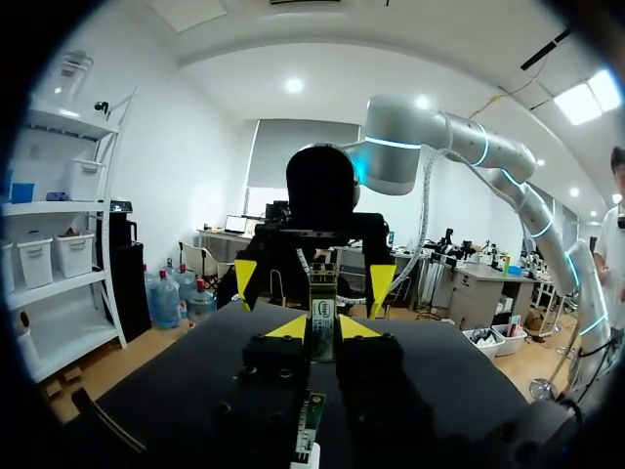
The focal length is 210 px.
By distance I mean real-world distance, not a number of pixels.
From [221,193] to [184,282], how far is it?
5.540ft

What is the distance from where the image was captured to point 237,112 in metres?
2.580

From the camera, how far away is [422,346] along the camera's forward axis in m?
0.404

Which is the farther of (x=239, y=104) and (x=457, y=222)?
(x=457, y=222)

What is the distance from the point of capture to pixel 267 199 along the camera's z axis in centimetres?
301.2

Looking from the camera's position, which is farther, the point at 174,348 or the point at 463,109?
the point at 463,109

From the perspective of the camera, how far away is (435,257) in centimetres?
217.5

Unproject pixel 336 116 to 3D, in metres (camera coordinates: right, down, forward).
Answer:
(0.206, -1.760, 2.584)

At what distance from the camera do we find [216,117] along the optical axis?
2.203 m

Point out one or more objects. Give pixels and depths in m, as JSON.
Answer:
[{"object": "half-hidden optical module", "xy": [321, 315], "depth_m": 0.105}]

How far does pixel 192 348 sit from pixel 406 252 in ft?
8.248

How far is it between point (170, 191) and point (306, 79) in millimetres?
1923

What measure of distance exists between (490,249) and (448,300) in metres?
1.184

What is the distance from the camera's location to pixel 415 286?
2.384m

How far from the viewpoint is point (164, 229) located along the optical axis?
5.664ft

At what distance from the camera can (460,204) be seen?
2613mm

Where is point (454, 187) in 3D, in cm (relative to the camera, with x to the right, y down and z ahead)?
(203.5, -79.8, 261.6)

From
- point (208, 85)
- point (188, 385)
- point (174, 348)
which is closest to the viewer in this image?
point (188, 385)
